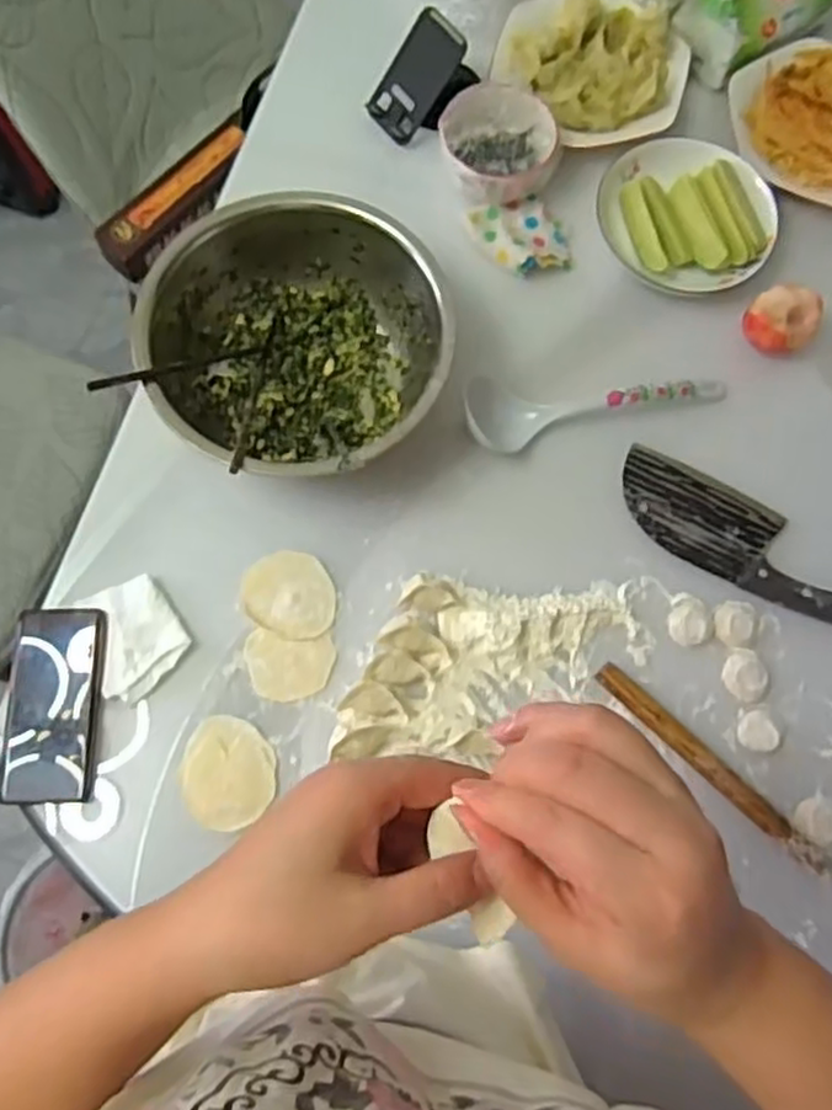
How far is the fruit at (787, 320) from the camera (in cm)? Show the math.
Edge pixels: (742, 319), (821, 319)
True size across the view ~ 7.7 cm
Size in pixels = 821 - 742 = 79 px
Focal length ~ 840 px
Distance = focal length * true size / size in pixels = 840 * 7.7 / 79 = 81.9 cm
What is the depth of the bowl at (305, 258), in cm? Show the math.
Edge pixels: (132, 333), (454, 333)
True size across the view ~ 28.3 cm
Size in pixels = 454 - 132 = 322 px
Distance = focal length * true size / size in pixels = 840 * 28.3 / 322 = 73.8 cm
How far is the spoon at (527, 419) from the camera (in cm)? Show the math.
Edge pixels: (464, 394), (725, 396)
True size across the view ~ 24.2 cm
Size in pixels = sqrt((725 - 464)**2 + (396 - 394)**2) = 261 px
Distance = focal length * true size / size in pixels = 840 * 24.2 / 261 = 77.9 cm
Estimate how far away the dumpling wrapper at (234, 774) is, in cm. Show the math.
Edge pixels: (228, 715), (228, 833)
True size across the view ~ 9.7 cm
Size in pixels = 833 - 715 = 118 px
Distance = focal length * true size / size in pixels = 840 * 9.7 / 118 = 69.1 cm
